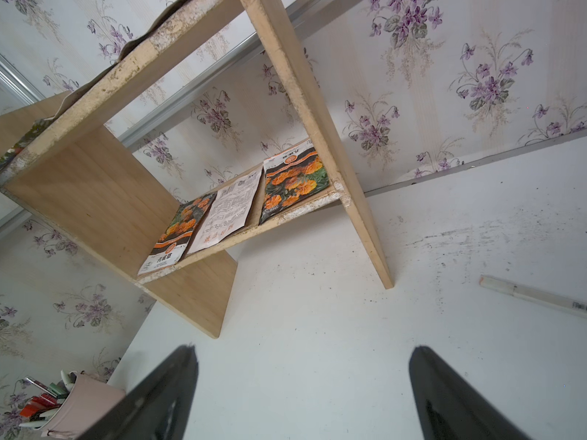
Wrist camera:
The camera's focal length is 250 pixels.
> From the camera, how far is point (555, 271) (centimeters)? Digits only.
31.6
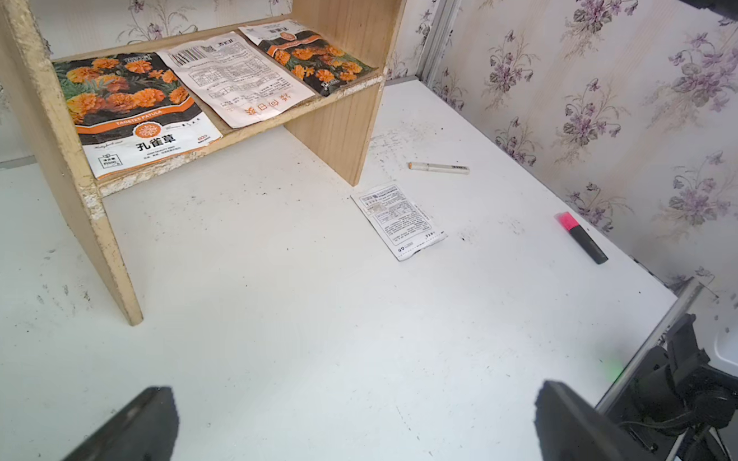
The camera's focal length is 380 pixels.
> From the camera, how far is point (538, 348) (centimeters)? Digits only.
56.8
